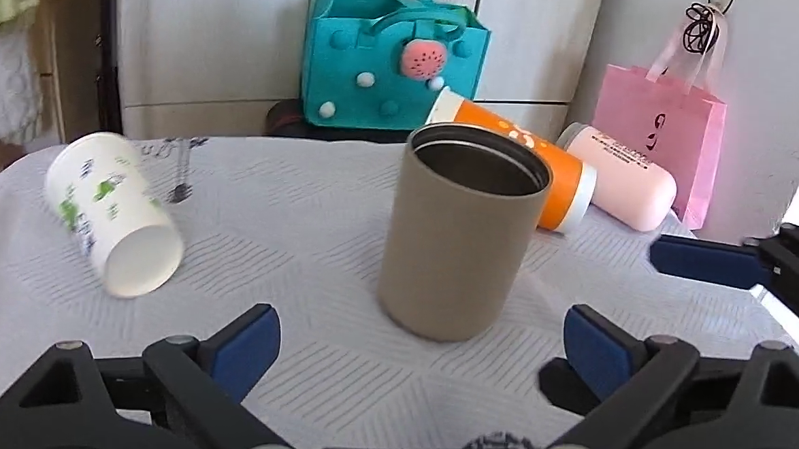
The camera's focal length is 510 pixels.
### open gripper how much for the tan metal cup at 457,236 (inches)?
2.8 in.

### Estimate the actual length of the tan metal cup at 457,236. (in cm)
11.8 cm.

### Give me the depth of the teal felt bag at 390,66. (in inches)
31.1 in.

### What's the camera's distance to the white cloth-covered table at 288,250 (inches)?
12.5 in.

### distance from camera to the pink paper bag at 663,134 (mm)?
915 mm.

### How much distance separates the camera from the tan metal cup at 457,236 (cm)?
23.6 cm.

